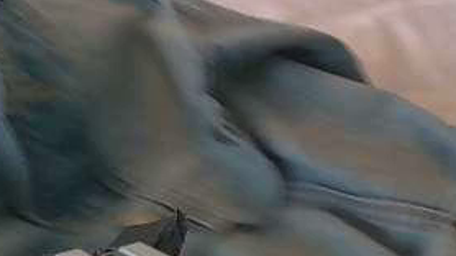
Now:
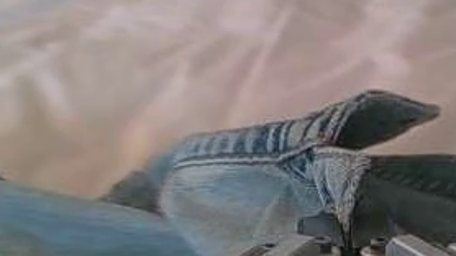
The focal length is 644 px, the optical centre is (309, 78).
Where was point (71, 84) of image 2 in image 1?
[422, 33]
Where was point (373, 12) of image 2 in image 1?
out of view
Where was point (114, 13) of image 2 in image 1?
out of view
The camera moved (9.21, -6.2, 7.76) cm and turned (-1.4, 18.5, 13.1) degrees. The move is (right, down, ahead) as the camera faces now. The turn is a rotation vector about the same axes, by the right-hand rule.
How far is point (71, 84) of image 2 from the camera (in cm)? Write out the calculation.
In image 1: (422, 33)
Lens distortion: small
Corrected for the turn = (422, 33) rotated by (1.4, -18.5, -13.1) degrees = (199, 17)
Disparity in x = 199 - 71 = 128 px
Pixels from centre = 199 - 309 = -110 px
Depth = (focal length × move right - pixels from centre × move ahead) / disparity = (644 × 9.21 - (-110) × 7.76) / 128 = (5931.24 - (-853.6)) / 128 = 6784.84 / 128 = 53.0 cm
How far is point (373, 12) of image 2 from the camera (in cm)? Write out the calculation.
In image 1: out of view, so can't triangulate
Estimated depth ≈ 67.8 cm
